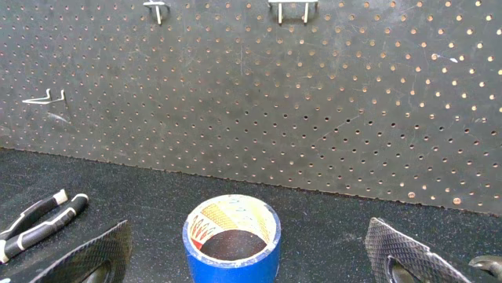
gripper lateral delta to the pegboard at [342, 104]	right: 0.109 m
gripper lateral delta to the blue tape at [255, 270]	right: 0.003 m
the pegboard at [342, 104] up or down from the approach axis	down
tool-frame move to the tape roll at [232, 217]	left: 0.022 m, down: 0.131 m, forward: 0.137 m
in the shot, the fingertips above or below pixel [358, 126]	below
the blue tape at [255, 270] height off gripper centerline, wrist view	down: 0.116 m
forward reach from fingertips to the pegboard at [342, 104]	0.227 m
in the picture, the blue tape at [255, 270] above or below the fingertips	below
